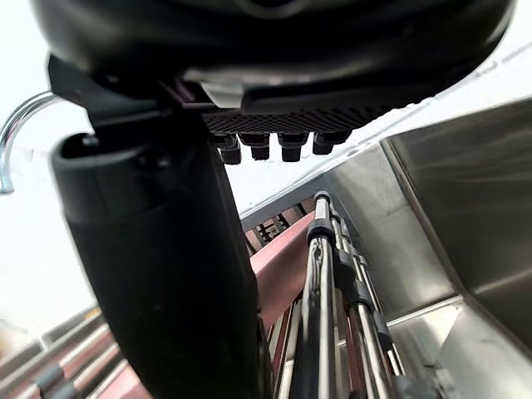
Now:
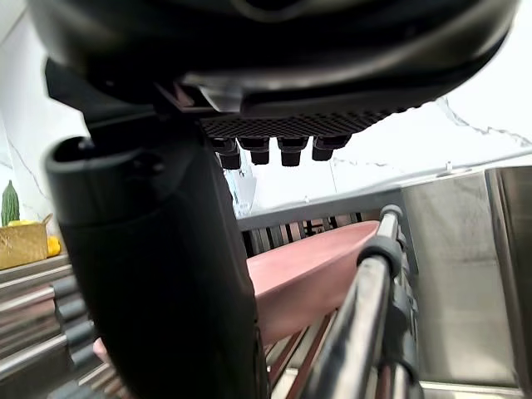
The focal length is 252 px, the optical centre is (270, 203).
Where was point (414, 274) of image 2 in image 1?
[356, 237]
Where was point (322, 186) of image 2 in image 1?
[262, 190]
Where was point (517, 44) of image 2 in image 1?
hidden
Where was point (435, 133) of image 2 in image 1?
hidden
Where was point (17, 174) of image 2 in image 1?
out of view
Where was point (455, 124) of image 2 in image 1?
hidden
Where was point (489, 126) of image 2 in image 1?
hidden
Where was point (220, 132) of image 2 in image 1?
on the gripper
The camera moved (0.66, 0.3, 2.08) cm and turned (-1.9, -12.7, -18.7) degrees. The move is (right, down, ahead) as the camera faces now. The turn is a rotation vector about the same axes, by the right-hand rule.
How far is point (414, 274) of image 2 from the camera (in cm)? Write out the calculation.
Match in image 1: (356, 237)
Lens distortion: small
Corrected for the turn = (356, 237) rotated by (1.9, 12.7, 18.7) degrees = (406, 270)
Disparity in x = 406 − 414 = -8 px, too small to triangulate
Estimated depth ≈ 20.6 cm
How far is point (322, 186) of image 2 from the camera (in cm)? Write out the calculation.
Match in image 1: (262, 190)
Lens distortion: small
Corrected for the turn = (262, 190) rotated by (1.9, 12.7, 18.7) degrees = (324, 189)
Disparity in y = 189 − 186 = 3 px, too small to triangulate
Estimated depth ≈ 40.8 cm
